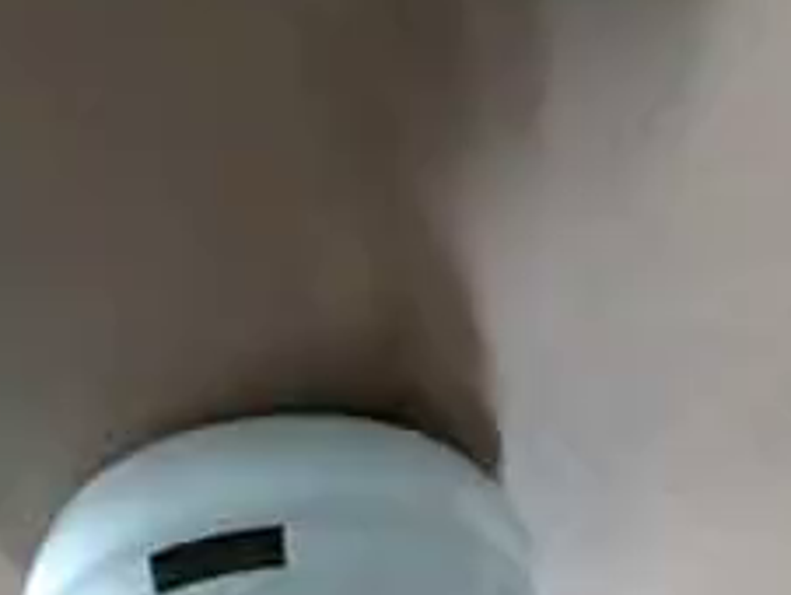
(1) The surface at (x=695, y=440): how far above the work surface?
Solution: approximately 0.0 centimetres
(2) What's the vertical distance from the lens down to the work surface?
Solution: approximately 8.7 centimetres
